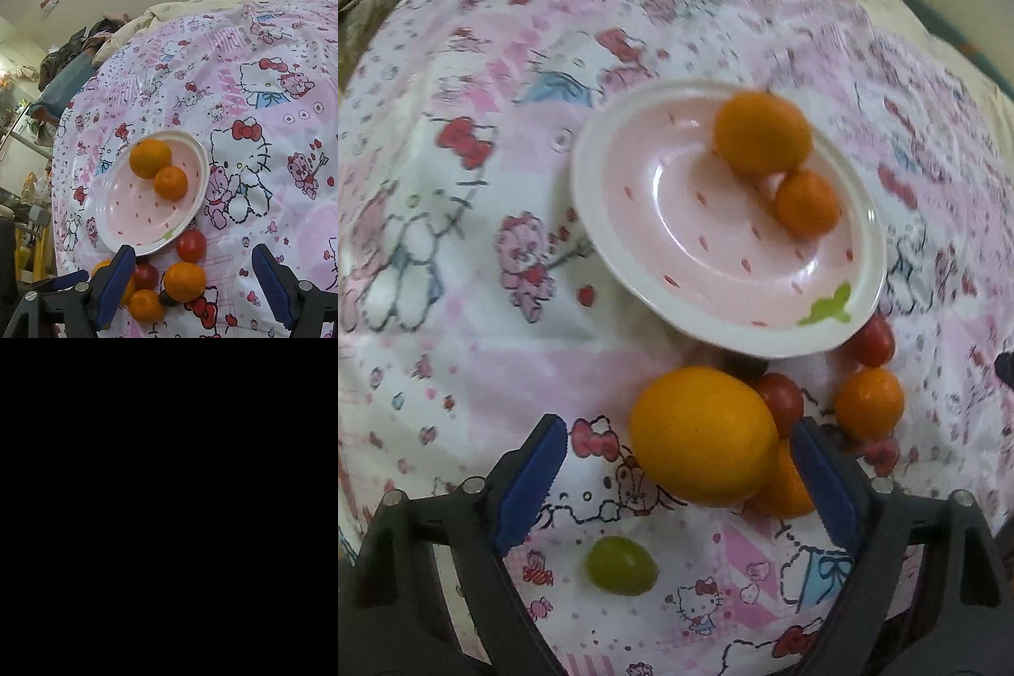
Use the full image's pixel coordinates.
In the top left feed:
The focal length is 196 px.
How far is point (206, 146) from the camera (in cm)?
26.3
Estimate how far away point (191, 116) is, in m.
0.302
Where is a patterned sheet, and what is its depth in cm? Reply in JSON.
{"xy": [327, 144], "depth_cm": 17.6}
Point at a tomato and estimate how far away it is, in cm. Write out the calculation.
Position in the image: (191, 244)
Opposite edges: (176, 246), (206, 246)
Apparent size = 206 - 176 = 30 px
Actual size ≈ 3.2 cm
Distance from the camera = focal length × actual size / apparent size = 196 × 3.2 / 30 = 20.9 cm
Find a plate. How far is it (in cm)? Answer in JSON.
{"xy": [125, 239], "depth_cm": 25.8}
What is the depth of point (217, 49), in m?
0.329
